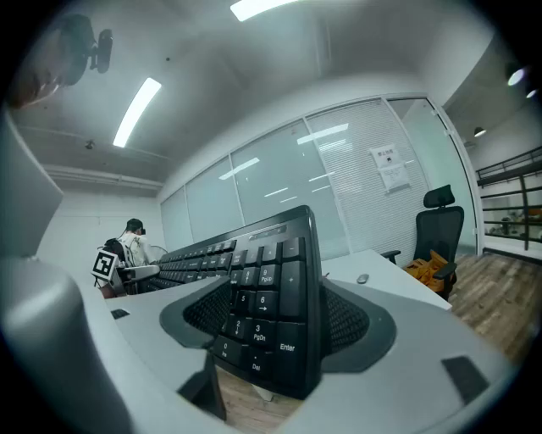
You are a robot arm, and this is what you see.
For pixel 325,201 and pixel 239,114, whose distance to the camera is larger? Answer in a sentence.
From the camera's viewpoint, the farther of pixel 325,201 and pixel 239,114 is pixel 239,114.

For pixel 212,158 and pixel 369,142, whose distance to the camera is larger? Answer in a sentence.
From the camera's viewpoint, the farther of pixel 212,158 and pixel 369,142 is pixel 212,158.

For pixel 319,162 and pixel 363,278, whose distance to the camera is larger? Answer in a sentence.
From the camera's viewpoint, the farther of pixel 319,162 and pixel 363,278 is pixel 319,162.

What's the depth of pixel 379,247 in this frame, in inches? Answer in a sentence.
Looking through the camera, pixel 379,247 is about 38.8in away.

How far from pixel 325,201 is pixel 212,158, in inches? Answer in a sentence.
Pixel 212,158 and pixel 325,201 are 63.7in apart.

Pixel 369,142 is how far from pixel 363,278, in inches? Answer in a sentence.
The distance from pixel 363,278 to pixel 369,142 is 49.5in.

